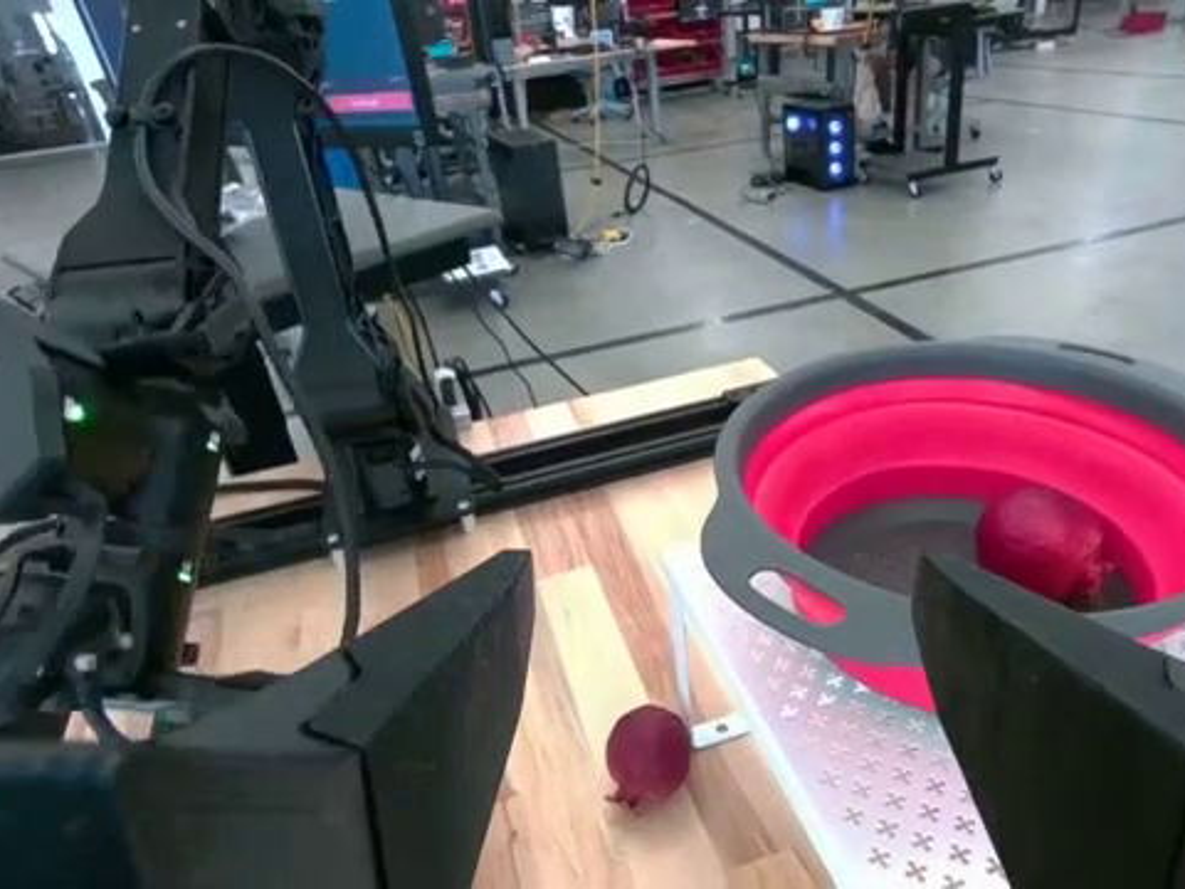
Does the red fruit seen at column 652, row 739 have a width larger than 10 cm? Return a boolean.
false
